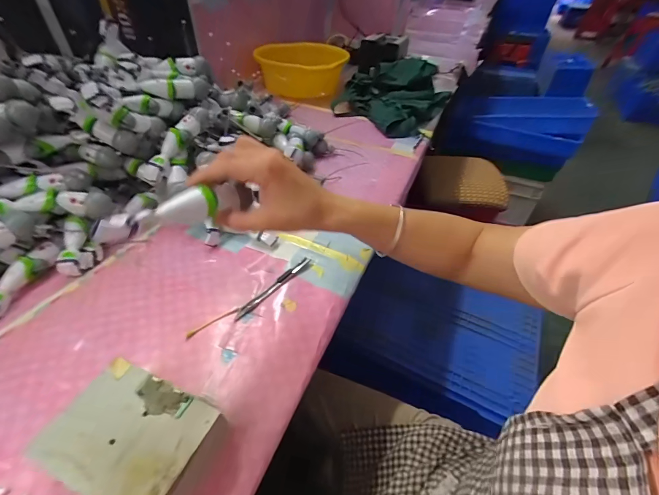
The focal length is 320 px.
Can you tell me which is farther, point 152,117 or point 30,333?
point 152,117

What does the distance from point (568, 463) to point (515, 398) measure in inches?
26.40

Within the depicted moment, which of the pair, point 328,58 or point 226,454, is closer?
point 226,454

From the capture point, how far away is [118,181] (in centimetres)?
55.4

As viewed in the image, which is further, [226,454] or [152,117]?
[152,117]

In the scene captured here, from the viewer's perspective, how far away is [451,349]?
0.853 metres

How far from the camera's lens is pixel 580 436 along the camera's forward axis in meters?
0.191

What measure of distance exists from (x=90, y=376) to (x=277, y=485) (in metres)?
0.408

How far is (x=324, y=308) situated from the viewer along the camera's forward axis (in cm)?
43.6

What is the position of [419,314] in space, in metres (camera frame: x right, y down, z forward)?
(0.256, 0.189, 0.917)

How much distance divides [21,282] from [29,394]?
0.164m

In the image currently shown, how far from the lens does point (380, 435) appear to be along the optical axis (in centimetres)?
52.7

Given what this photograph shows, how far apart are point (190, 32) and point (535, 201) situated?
168.5cm

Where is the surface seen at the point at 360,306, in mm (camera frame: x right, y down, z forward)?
(86, 163, 896)

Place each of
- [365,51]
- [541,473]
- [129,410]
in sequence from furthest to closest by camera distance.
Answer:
[365,51], [129,410], [541,473]

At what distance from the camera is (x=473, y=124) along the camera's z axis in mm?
1444

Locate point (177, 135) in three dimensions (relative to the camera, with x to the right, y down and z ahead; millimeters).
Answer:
(-246, -182, 525)

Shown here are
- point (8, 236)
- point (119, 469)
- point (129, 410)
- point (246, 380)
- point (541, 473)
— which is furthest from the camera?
point (8, 236)

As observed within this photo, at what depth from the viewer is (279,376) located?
0.365m

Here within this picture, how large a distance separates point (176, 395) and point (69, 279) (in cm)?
29.7

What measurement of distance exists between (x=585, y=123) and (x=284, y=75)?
1258 millimetres

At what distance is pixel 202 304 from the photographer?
0.431 meters

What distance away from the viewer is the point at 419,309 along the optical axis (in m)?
0.925
